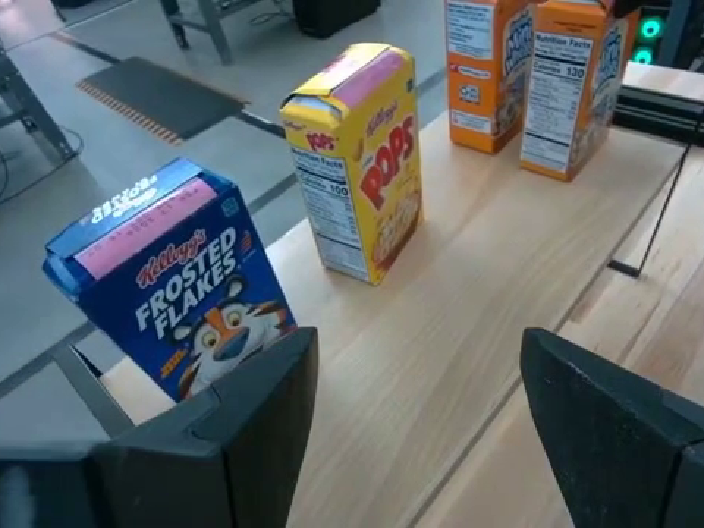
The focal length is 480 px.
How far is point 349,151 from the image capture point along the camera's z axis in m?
0.236

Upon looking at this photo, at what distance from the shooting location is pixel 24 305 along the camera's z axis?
6.250 ft

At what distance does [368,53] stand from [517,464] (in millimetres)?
306

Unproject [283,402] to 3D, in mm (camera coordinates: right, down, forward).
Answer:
(-11, 23, 79)

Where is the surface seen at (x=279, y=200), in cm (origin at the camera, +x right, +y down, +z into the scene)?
(-31.2, -27.7, 209.5)

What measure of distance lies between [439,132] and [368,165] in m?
0.187

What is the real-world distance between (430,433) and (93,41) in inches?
186.54

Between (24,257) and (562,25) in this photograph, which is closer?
(562,25)

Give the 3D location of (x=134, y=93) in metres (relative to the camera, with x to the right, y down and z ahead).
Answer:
(-1.409, -1.110, 3.173)

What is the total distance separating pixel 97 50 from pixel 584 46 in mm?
4408

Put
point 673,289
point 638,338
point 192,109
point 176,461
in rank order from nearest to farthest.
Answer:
point 176,461, point 638,338, point 673,289, point 192,109

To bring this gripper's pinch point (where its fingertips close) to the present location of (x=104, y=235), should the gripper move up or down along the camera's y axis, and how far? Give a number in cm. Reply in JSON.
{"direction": "up", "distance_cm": 3.0}

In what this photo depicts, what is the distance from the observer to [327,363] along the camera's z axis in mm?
273

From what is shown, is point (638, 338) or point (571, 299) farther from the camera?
point (638, 338)

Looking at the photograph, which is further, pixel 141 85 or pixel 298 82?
pixel 141 85

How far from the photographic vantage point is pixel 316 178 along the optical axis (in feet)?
0.853

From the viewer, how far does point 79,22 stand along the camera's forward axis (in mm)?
4388

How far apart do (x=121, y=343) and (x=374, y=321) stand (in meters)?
0.142

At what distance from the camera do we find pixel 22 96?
254.8 cm

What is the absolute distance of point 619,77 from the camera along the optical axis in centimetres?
33.8

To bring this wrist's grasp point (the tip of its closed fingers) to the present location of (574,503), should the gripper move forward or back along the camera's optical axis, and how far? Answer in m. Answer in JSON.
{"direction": "back", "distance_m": 0.028}

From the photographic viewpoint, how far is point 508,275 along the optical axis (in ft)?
0.960

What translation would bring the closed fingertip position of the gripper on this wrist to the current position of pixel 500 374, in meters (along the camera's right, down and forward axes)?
(0.062, 0.039, 0.139)

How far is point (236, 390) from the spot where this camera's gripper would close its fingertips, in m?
0.049

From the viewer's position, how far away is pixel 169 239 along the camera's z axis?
18.6 cm

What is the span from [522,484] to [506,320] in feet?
0.504

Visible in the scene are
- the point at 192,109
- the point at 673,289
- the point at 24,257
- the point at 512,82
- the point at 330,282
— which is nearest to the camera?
the point at 330,282
